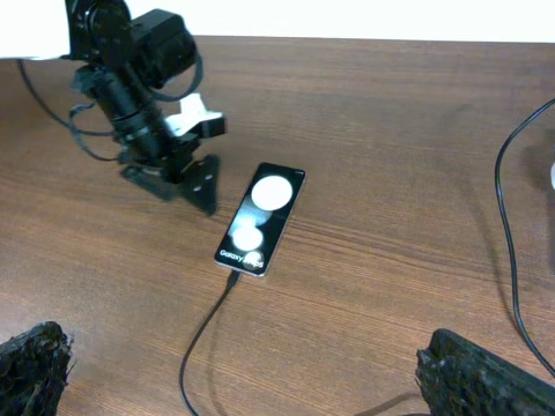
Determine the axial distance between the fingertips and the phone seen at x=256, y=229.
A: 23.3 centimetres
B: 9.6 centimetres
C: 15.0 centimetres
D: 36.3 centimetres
D
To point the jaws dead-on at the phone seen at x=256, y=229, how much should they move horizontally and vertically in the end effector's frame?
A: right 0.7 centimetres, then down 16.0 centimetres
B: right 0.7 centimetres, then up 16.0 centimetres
A
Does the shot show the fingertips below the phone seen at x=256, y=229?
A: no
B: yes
B
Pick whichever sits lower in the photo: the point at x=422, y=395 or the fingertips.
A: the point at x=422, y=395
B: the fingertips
A
